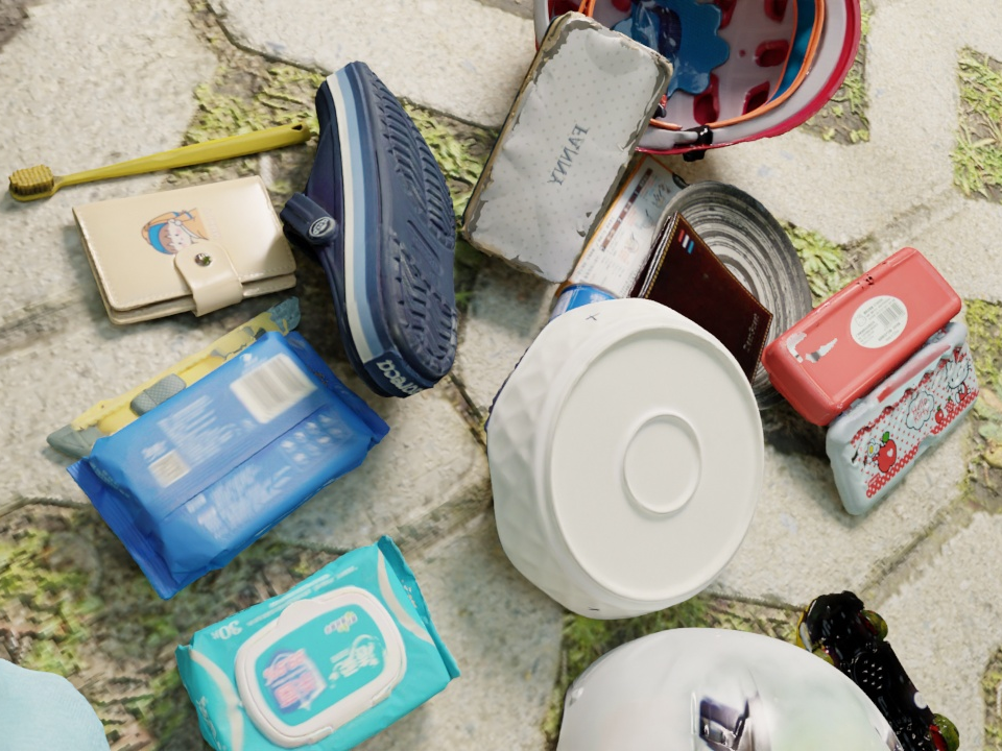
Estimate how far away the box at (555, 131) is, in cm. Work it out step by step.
Edge pixels: (619, 32), (508, 262)
Real size ≈ 17.4 cm
Size in the image = √((619 - 508)² + (262 - 32)²) = 255 px
Focal length ≈ 960 px
Depth = focal length · real size / size in the image = 960 · 17.4 / 255 = 65.5 cm
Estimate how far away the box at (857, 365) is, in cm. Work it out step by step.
Edge pixels: (803, 418), (962, 299)
Real size ≈ 15.7 cm
Size in the image = √((962 - 803)² + (418 - 299)²) = 199 px
Depth = focal length · real size / size in the image = 960 · 15.7 / 199 = 75.7 cm
